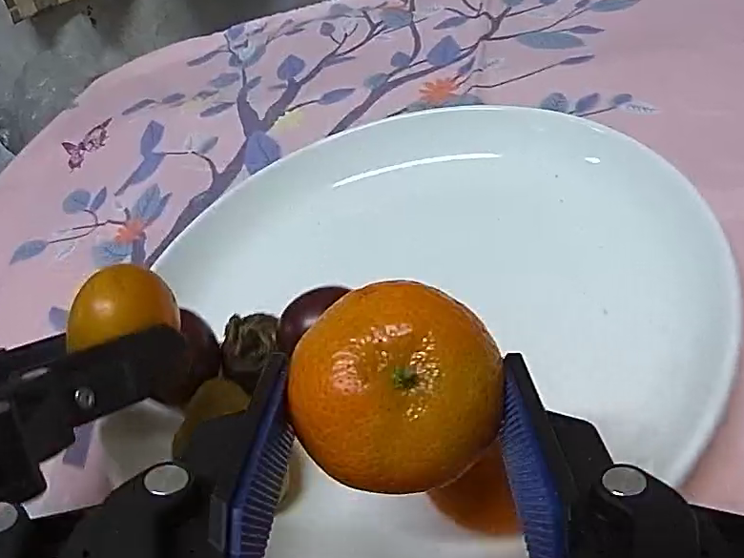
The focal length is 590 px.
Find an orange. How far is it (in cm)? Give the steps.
Position in the image: (396, 374)
Endpoints: (288, 387), (502, 387)
Apparent span = 502 - 288 = 214 px
Real span ≈ 4.2 cm
Distance = focal length * real span / apparent span = 590 * 4.2 / 214 = 11.6 cm
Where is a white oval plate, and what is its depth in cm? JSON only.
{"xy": [587, 254], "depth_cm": 24.0}
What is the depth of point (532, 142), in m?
0.285
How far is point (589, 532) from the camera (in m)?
0.071
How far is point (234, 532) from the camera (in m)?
0.071
